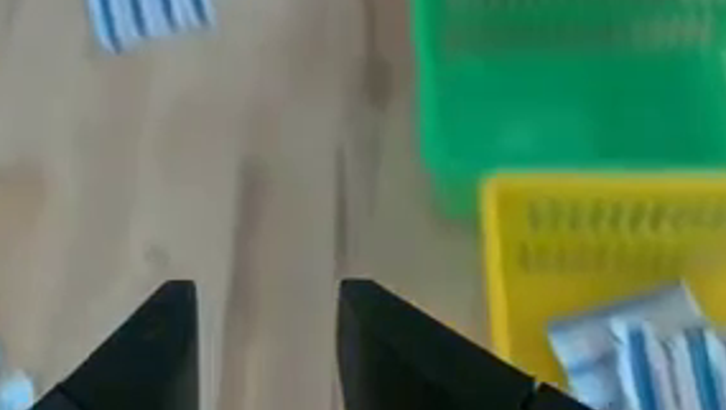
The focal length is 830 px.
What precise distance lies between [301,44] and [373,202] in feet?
0.316

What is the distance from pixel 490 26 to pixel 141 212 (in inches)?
7.04

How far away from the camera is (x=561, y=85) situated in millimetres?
397

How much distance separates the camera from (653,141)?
384 mm

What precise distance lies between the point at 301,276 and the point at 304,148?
0.064 metres

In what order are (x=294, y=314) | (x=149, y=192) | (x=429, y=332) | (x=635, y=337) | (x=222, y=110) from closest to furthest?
(x=429, y=332)
(x=635, y=337)
(x=294, y=314)
(x=149, y=192)
(x=222, y=110)

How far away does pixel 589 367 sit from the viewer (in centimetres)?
31.4

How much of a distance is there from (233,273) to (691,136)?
20.5cm

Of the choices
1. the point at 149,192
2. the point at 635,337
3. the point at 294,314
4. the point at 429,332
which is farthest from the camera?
the point at 149,192

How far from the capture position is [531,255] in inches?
13.21

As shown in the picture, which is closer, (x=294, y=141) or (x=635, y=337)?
(x=635, y=337)

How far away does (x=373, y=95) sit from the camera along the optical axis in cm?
39.5

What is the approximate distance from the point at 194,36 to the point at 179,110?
0.153 feet

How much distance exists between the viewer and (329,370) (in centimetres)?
32.7

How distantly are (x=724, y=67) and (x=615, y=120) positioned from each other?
2.10 inches

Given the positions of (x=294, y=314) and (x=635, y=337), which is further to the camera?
(x=294, y=314)

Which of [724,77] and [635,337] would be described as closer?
[635,337]

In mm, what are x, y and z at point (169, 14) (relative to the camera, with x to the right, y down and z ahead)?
(-101, -99, 418)

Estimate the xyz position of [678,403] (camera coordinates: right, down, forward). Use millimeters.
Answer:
(104, 67, 305)

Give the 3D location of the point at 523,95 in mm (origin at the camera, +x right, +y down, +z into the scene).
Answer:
(70, -50, 394)

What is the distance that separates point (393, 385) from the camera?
87mm

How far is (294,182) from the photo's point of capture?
37.0 cm

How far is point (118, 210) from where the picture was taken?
35.9 cm
